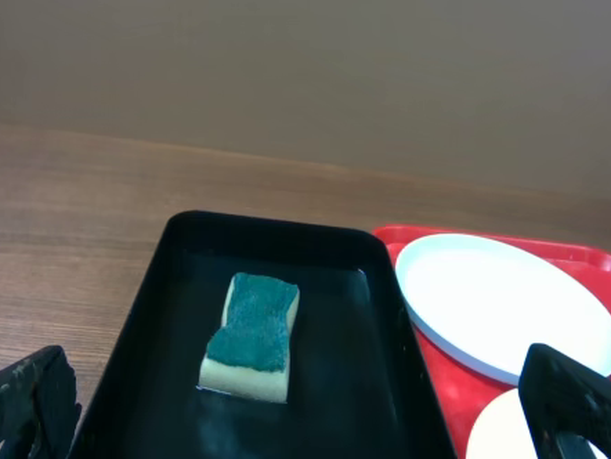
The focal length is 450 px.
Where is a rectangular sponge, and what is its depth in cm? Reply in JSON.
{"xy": [246, 362], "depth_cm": 27.0}
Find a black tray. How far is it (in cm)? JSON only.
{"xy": [360, 411], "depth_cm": 28.5}
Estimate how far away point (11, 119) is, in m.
0.593
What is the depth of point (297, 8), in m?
0.534
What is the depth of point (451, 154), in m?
0.633
